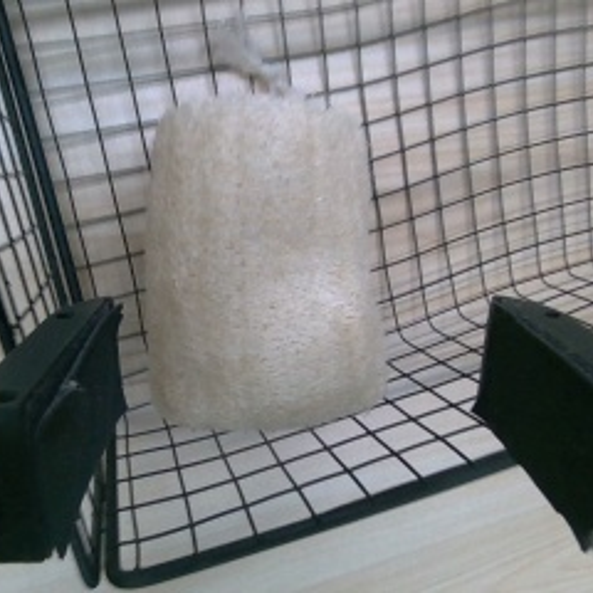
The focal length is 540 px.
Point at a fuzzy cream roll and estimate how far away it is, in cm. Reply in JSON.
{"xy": [265, 349], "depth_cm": 12.3}
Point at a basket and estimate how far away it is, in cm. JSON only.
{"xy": [567, 117], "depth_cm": 20.7}
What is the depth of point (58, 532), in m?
0.072
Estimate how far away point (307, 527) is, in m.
0.113
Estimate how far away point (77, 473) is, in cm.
7.9
